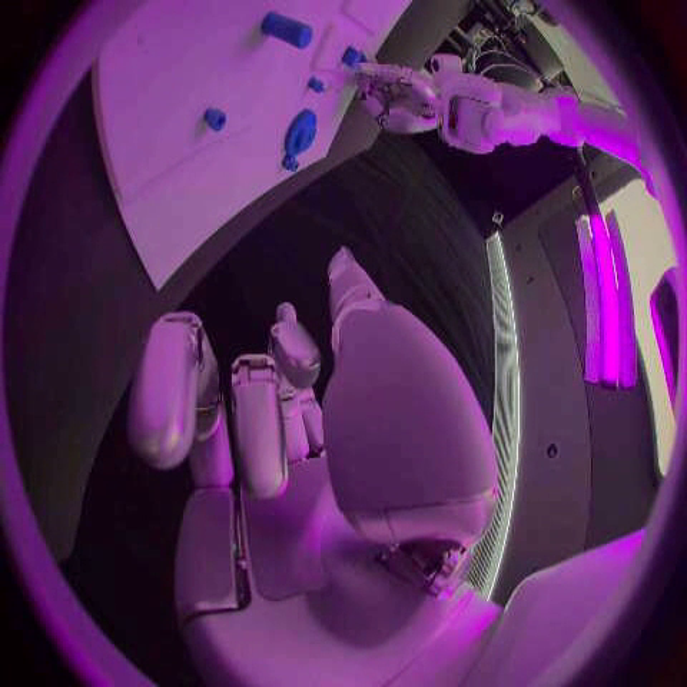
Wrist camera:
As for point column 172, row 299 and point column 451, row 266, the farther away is point column 451, row 266.
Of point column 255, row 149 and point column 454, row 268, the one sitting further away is point column 454, row 268.
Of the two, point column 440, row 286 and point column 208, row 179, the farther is point column 440, row 286.
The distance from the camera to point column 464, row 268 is 1.534 m.
